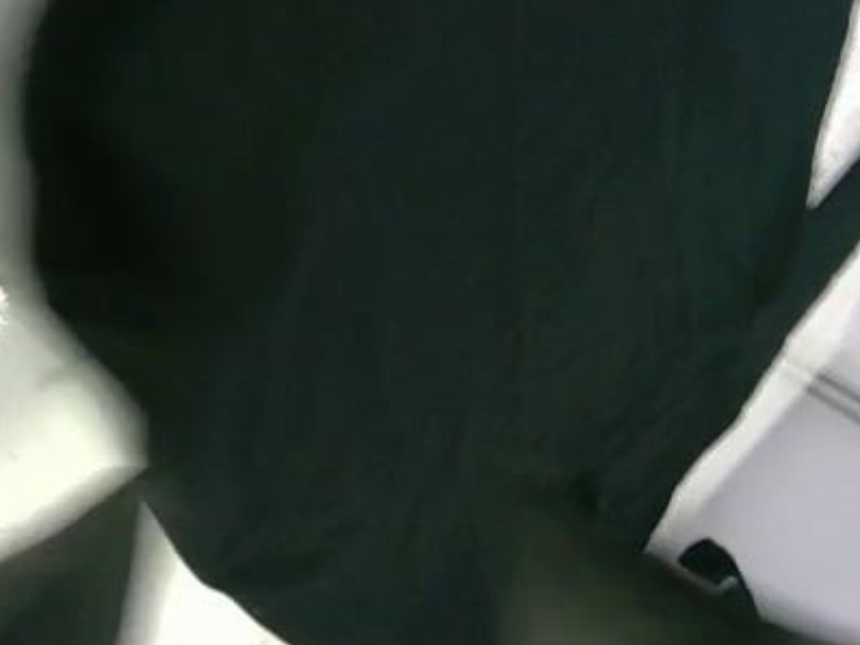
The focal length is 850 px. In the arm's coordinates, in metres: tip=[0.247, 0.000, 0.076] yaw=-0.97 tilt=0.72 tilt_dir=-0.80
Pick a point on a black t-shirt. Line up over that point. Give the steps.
Black t-shirt: pixel (451, 234)
Spot straight below the gripper: (125, 292)
Offset right in the picture ≈ 0.109 m
Offset up in the picture ≈ -0.036 m, after correcting for the viewing angle (in raw pixels, the point is above the landing spot)
Picture right, in the arm's axes = (cos(yaw), sin(yaw)) = (cos(-0.97), sin(-0.97)) = (0.565, -0.825)
Picture up, in the arm's axes = (-sin(yaw), cos(yaw)) = (0.825, 0.565)
Move = offset right * picture right + offset up * picture up = 0.109 * (0.565, -0.825) + (-0.036) * (0.825, 0.565) = (0.032, -0.110) m
New position = tip + move = (0.247, 0.000) + (0.032, -0.110) = (0.279, -0.110) m
Length of the move = sqrt(0.032^2 + (-0.110)^2) = 0.115 m
Lined up already (within 0.02 m)? 0.115 >= 0.02, so no
